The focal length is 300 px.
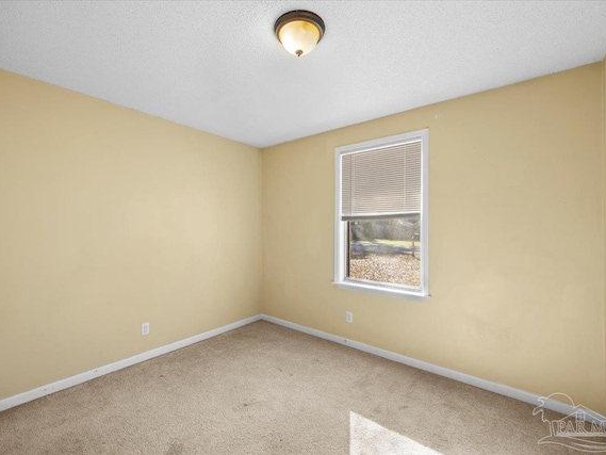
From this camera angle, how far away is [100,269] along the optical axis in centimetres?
285

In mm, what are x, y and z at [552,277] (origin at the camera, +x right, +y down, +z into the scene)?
(1966, 396, 2445)

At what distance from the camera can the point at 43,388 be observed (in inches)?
97.2

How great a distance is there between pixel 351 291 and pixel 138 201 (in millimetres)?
2585

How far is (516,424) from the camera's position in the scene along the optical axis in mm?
2250

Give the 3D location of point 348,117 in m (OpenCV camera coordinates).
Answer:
(0.50, -1.22, 3.37)

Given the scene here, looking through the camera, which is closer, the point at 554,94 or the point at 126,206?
the point at 554,94

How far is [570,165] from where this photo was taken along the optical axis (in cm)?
238

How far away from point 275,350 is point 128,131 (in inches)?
112

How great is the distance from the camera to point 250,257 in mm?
4446

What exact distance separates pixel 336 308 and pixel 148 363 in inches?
85.3

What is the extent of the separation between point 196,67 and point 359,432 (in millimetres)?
2943

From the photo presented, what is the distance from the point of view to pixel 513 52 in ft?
7.04

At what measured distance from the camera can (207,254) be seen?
12.6ft

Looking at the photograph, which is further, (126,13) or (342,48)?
(342,48)

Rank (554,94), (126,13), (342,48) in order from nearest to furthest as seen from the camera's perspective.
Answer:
(126,13), (342,48), (554,94)

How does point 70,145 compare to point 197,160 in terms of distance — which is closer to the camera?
point 70,145

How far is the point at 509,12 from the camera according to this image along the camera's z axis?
1755mm

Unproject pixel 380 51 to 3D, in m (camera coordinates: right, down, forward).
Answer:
(0.54, -1.23, 2.12)

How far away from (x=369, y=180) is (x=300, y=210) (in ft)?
3.40

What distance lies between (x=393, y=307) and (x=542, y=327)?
4.07 feet

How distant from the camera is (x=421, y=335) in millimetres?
3088

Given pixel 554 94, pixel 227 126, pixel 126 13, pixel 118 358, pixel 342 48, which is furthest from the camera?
pixel 227 126
